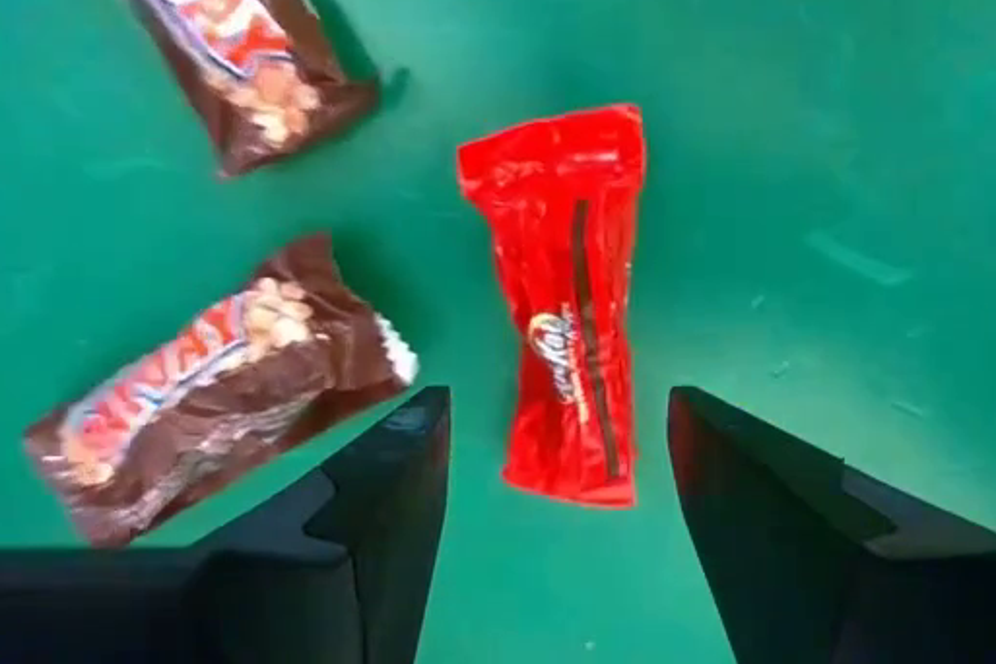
how far the red candy bar seen at (569, 327) from gripper fingers
Measure in cm.
Answer:
2.2 cm
